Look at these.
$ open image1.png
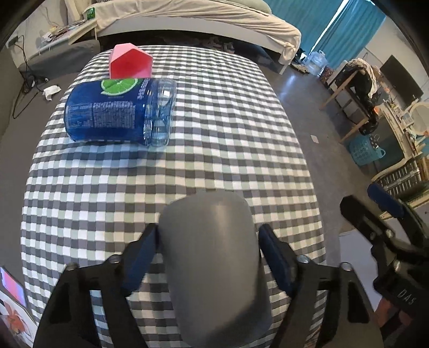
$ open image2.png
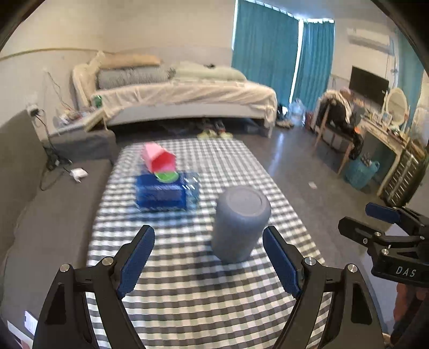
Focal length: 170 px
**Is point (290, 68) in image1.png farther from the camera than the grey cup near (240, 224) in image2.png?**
yes

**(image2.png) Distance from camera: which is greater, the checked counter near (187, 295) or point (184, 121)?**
point (184, 121)

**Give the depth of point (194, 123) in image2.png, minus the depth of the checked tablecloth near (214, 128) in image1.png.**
176.6 centimetres

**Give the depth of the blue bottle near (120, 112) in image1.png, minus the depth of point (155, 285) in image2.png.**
-7.7 centimetres

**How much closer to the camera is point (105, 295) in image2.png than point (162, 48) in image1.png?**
21.8 centimetres

